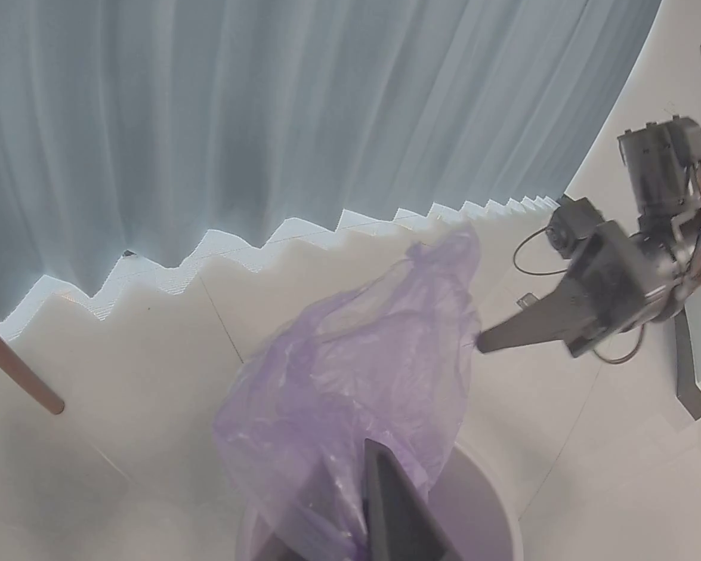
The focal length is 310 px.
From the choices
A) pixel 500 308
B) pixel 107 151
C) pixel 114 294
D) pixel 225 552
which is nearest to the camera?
pixel 225 552

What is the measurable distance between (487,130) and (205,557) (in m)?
1.353

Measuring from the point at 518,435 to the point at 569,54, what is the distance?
139.0 centimetres

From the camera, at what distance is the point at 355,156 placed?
73.5 cm

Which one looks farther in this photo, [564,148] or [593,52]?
[564,148]

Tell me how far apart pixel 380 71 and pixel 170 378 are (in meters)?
0.745

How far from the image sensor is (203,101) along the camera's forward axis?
47.8 centimetres

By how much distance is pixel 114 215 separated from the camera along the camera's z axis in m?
0.513

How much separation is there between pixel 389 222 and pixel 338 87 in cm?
54.9

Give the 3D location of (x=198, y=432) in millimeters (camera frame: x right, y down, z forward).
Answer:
(-247, 246, 437)

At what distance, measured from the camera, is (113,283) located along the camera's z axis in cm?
60.2

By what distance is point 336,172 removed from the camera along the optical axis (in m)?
0.762

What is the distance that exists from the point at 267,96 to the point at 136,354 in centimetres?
54.4

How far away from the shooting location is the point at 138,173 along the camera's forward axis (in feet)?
1.616

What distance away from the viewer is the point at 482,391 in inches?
24.60

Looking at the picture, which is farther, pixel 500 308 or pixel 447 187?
pixel 447 187

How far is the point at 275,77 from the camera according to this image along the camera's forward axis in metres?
0.495

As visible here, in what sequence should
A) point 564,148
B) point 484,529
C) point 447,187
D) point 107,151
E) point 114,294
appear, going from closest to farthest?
point 484,529 → point 107,151 → point 114,294 → point 447,187 → point 564,148

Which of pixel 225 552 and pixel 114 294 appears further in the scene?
pixel 114 294

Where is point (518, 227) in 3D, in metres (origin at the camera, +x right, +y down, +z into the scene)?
(0.830, -0.268, 1.411)

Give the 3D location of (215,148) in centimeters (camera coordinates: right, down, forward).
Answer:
(-27.5, -26.9, 57.2)

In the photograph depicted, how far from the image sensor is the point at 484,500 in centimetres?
24.4

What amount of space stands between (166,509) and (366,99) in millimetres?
849
